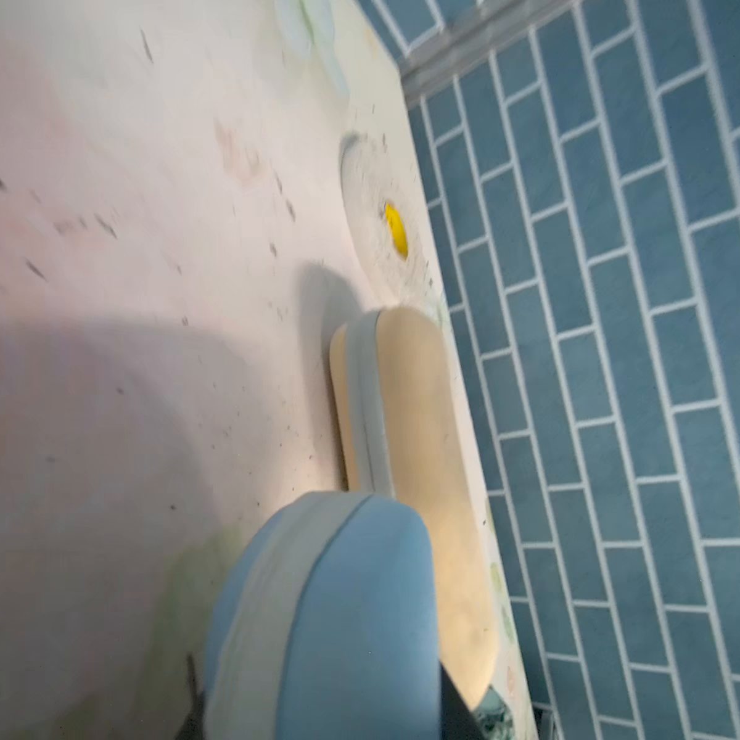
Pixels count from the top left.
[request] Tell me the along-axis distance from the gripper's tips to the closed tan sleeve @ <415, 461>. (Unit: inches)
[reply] 3.2
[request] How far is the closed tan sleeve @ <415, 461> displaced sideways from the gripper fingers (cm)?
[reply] right 3.6
